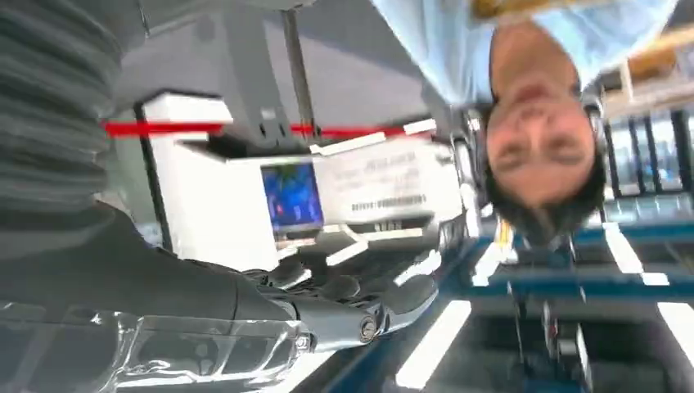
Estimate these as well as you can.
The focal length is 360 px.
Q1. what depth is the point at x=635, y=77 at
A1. 2.11 metres

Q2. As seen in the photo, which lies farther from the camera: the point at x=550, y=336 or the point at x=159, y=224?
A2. the point at x=159, y=224

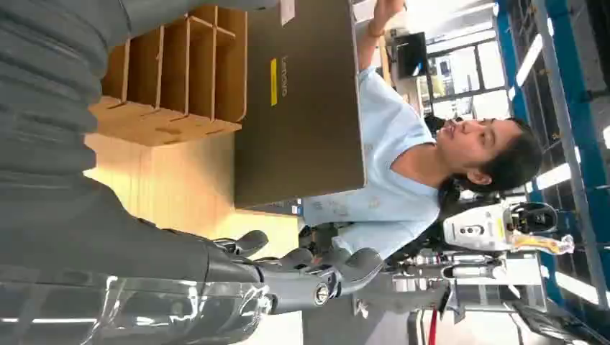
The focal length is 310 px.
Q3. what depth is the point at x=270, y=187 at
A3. 0.44 metres

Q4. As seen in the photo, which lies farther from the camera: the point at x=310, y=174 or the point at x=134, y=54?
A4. the point at x=310, y=174

